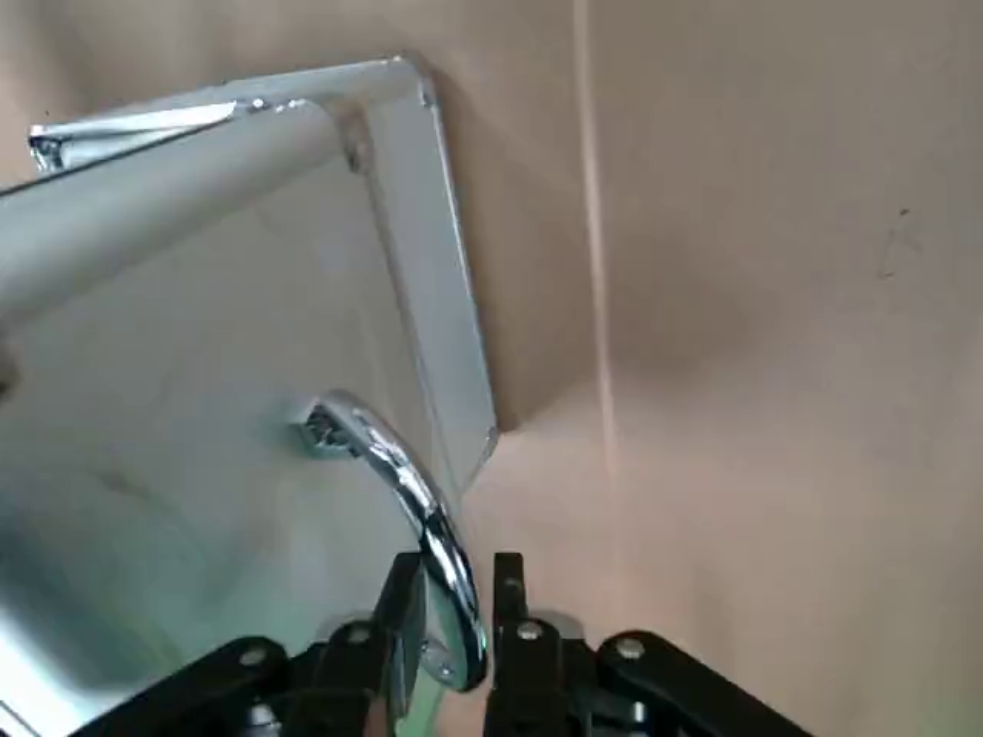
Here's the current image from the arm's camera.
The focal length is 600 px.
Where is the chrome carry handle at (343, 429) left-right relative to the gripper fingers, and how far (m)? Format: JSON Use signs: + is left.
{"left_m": 0.033}
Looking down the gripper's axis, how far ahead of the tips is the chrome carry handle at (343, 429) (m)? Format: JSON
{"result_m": 0.012}
